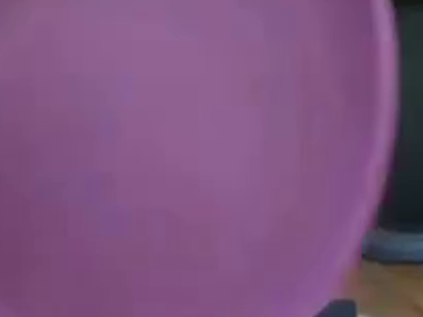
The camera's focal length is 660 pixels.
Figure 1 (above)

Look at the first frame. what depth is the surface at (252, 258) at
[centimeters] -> 19.1 cm, roughly.
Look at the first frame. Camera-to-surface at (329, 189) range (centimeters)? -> Approximately 17.3 cm.
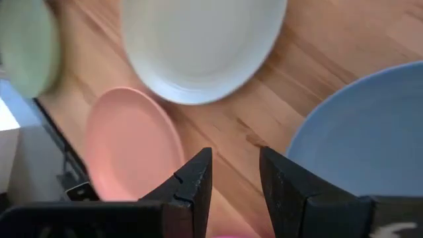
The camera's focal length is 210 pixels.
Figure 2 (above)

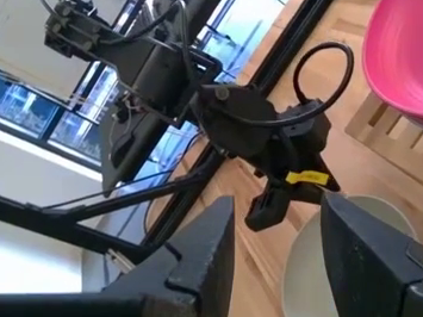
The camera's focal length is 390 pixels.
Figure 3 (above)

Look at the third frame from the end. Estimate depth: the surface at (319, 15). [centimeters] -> Roughly 18.6 cm from the viewpoint.
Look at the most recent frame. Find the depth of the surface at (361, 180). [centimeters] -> About 51.0 cm from the camera.
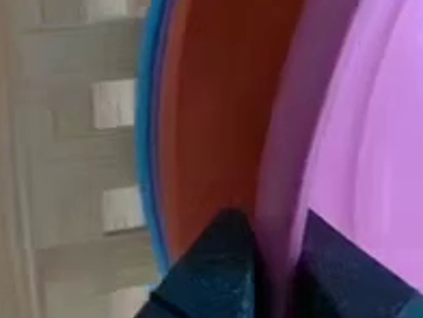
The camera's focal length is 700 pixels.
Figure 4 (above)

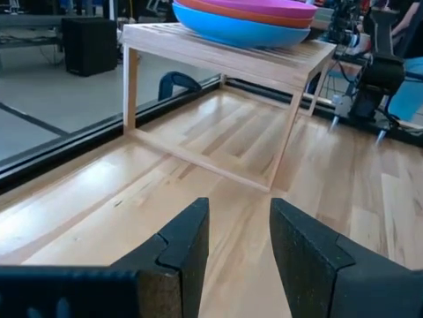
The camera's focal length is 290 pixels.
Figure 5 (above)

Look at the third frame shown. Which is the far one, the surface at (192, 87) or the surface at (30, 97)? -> The surface at (30, 97) is further.
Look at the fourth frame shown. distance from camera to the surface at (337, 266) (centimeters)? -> Roughly 8.4 cm.
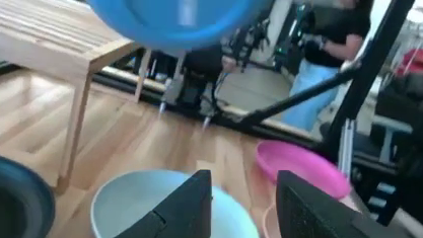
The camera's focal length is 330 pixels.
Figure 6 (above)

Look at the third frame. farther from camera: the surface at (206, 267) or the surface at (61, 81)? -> That would be the surface at (61, 81).
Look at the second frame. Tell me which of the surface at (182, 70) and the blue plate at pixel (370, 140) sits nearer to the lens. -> The blue plate at pixel (370, 140) is closer to the camera.
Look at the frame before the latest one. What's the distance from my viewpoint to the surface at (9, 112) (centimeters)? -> It's roughly 227.7 cm from the lens.
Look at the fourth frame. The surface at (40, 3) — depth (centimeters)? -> It's 15.5 cm away.
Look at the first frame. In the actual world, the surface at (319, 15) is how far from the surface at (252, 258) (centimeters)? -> Best guess: 7.1 cm.
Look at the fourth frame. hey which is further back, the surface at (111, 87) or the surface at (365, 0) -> I think the surface at (111, 87).
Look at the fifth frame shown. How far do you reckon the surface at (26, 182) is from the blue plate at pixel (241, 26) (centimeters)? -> Somewhere around 31.1 cm.
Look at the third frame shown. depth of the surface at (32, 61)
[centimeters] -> About 319.0 cm from the camera.
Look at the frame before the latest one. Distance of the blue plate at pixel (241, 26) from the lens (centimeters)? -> Roughly 32.8 cm from the viewpoint.
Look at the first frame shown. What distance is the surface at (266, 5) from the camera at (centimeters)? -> Looks like 20.3 cm.
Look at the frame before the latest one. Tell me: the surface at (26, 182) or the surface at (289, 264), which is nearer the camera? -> The surface at (289, 264) sits closer.
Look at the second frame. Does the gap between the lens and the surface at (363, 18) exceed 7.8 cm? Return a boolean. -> True
